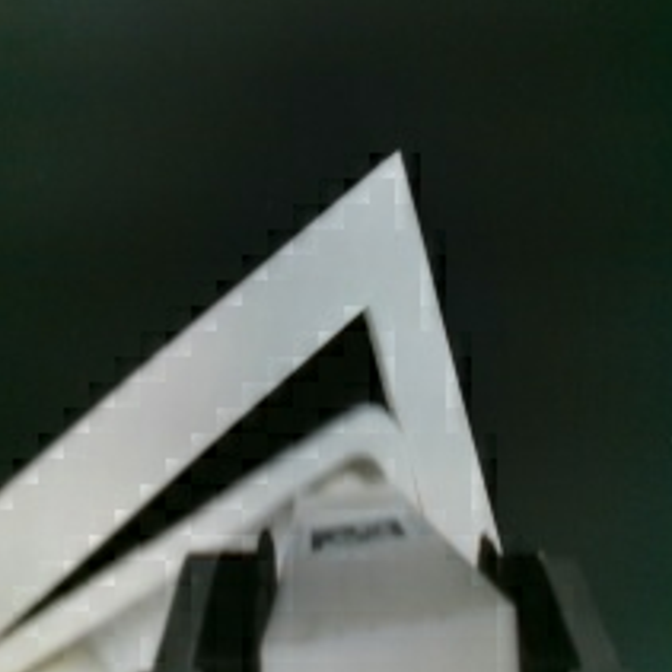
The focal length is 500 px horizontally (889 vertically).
What is the distance between the camera and point (664, 578)?
Answer: 20.8 centimetres
What's the camera depth reading for point (606, 431)?
Answer: 20.2 centimetres
What is the depth value of point (597, 11)?
Answer: 19.0 centimetres
Which is the closer of the two, point (441, 78) or point (399, 246)?
Answer: point (399, 246)
For the log: distance between point (399, 246) and point (441, 78)?
Answer: 4.9 centimetres
What's the depth of point (507, 218) in this frame?
Answer: 19.3 centimetres
